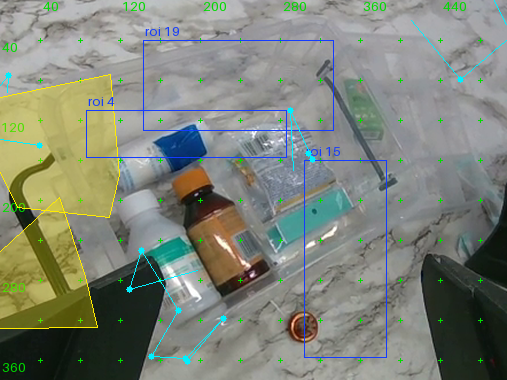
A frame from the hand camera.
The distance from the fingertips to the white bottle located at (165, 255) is 19 centimetres.
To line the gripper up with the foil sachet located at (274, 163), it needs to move 2 centimetres to the left.
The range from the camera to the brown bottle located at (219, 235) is 34 centimetres.
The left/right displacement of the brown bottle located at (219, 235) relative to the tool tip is 6 centimetres to the left.
